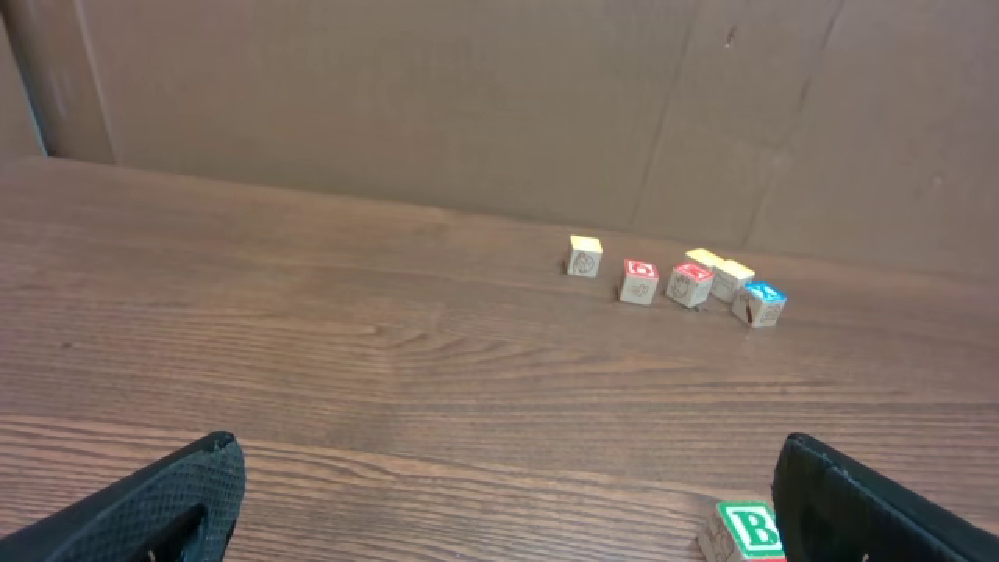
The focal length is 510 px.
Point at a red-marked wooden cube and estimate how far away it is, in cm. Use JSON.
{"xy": [640, 280], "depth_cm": 47.1}
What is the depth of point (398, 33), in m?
0.543
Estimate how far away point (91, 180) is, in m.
0.565
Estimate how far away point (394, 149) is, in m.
0.608
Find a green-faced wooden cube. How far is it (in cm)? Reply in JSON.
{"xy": [740, 537], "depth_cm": 24.4}
